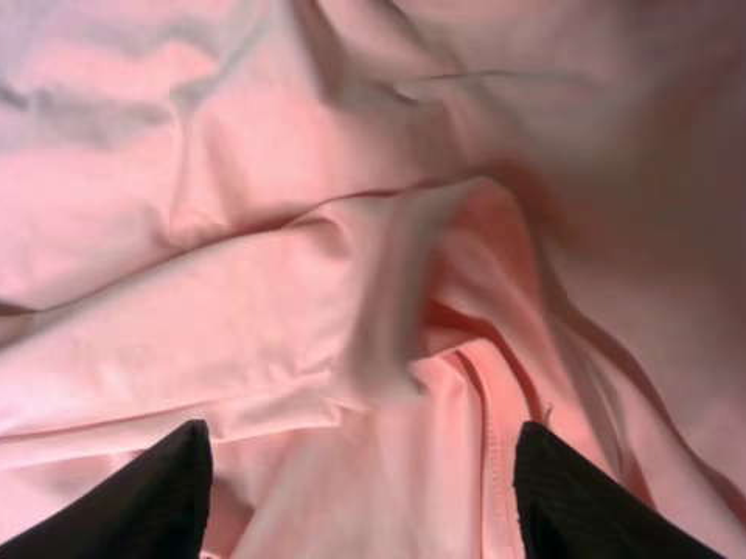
Lining my fingers up with the pink cloth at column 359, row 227 takes a sideways move of 0.2cm to the left.
Along the camera's viewing axis, the pink cloth is 19.1cm out.
